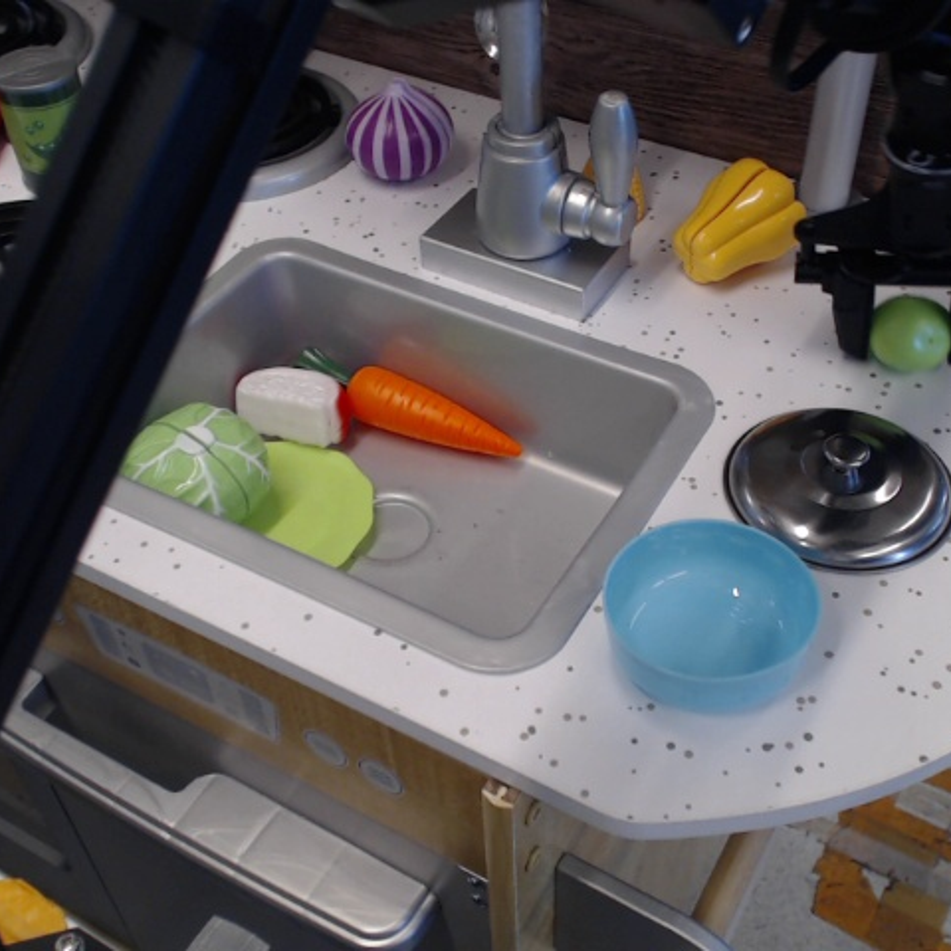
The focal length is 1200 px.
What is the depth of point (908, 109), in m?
0.44
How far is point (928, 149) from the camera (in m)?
0.45
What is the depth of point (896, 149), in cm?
45.0
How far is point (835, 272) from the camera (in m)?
0.50
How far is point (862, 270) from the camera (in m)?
0.50
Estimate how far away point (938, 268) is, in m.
0.50
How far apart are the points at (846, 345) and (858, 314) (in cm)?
2.1
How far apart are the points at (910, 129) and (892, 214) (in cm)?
3.8
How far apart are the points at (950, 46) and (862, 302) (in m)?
0.11
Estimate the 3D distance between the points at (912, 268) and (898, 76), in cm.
8.5
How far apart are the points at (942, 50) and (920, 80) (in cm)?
1.3
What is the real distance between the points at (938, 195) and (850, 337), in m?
0.08
